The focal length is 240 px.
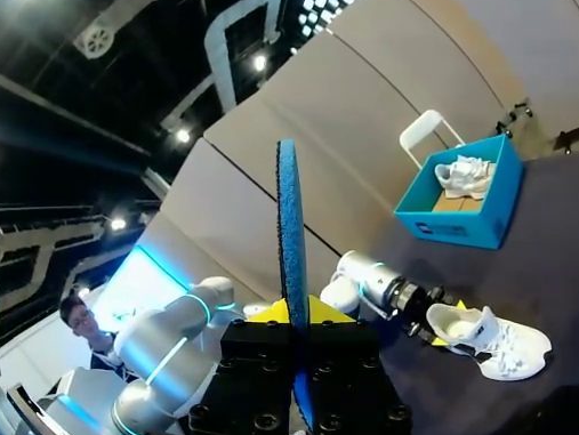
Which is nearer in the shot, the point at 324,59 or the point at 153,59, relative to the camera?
the point at 324,59

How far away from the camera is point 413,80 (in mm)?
1644

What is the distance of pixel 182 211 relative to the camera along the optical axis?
185.4 centimetres

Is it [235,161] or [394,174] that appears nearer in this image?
[235,161]

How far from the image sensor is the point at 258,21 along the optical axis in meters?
3.970

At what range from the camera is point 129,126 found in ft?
13.044

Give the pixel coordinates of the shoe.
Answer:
[497,343]

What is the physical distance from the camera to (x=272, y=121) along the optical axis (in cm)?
179.2

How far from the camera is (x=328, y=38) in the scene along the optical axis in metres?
1.631

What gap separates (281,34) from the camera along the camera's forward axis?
4.375 m

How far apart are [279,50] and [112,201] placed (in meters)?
5.257

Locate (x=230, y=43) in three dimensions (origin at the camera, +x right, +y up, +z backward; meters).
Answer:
(-1.360, 3.771, -4.152)

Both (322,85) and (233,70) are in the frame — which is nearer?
(322,85)

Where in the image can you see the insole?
(288,215)

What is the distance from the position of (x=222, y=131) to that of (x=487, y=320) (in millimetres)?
1798

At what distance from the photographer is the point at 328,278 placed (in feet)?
5.962

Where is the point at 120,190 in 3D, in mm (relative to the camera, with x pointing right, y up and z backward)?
(-3983, 598, -4616)

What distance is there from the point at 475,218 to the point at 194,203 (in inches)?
71.38

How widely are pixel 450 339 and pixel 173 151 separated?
6022 mm
